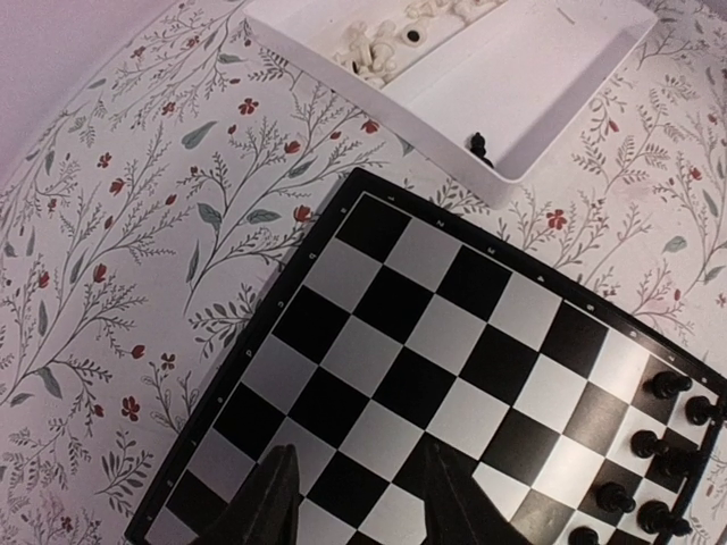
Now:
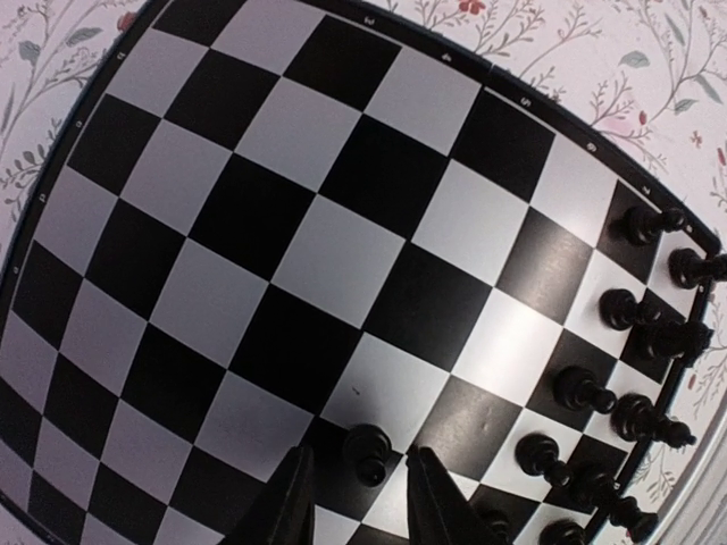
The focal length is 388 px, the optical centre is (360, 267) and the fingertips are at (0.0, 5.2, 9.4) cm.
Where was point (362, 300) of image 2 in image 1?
[481, 442]
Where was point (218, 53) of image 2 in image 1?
[389, 269]
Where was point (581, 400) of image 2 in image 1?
[613, 505]
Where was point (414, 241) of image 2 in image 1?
[514, 407]
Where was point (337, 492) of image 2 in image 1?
out of view
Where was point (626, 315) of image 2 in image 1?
[648, 448]
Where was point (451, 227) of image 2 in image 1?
[538, 397]
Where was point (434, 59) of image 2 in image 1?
[532, 281]
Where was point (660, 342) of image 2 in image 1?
[674, 465]
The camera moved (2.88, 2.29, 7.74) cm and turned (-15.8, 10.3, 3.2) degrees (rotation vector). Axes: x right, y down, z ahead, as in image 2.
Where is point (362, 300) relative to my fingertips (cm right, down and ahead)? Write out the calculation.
In image 1: (481, 442)
Lens distortion: too large to triangulate
Estimated depth: about 11.9 cm
Right of the camera = (x - centre x) * depth / focal length = (362 - 360) * 11.9 / 388 = 0.1 cm
Down from the camera = (y - centre y) * depth / focal length = (300 - 267) * 11.9 / 388 = 1.0 cm
From the fingertips = (right, down, depth) - fingertips = (0.1, 1.0, 11.9) - (0.0, 5.2, 9.4) = (0.1, -4.2, 2.5) cm
Between the fingers? no
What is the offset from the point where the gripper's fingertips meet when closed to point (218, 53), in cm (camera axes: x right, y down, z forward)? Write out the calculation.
In image 1: (389, 269)
Lens distortion: too large to triangulate
Estimated depth: about 11.9 cm
Right of the camera: about -5.1 cm
Down from the camera: about -7.7 cm
From the fingertips = (right, down, depth) - fingertips = (-5.1, -7.7, 11.9) - (0.0, 5.2, 9.4) = (-5.1, -12.9, 2.5) cm
Between the fingers? no
